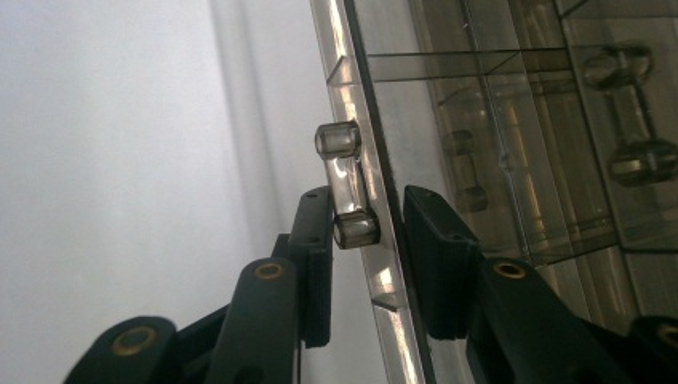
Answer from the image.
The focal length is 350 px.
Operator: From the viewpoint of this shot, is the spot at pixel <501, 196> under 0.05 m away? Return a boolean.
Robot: False
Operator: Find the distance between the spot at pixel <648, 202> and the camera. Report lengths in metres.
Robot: Around 0.090 m.
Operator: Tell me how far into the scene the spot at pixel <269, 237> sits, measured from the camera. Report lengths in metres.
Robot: Around 0.143 m.
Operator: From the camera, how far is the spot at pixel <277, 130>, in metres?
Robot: Around 0.150 m.
